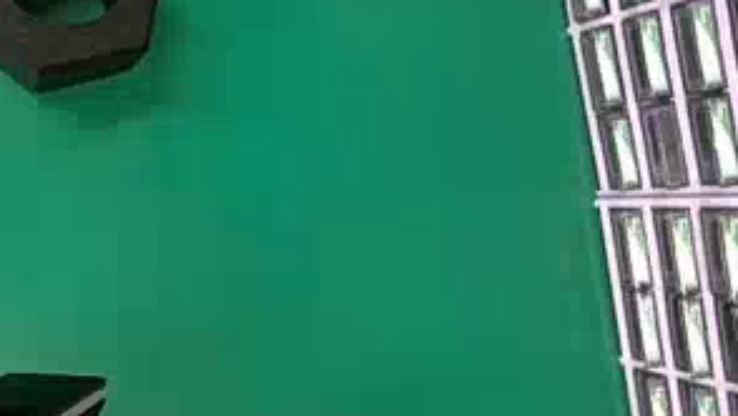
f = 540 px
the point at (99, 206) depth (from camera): 30.0 centimetres
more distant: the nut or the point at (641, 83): the point at (641, 83)
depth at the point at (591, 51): 48.9 centimetres
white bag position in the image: no white bag in view
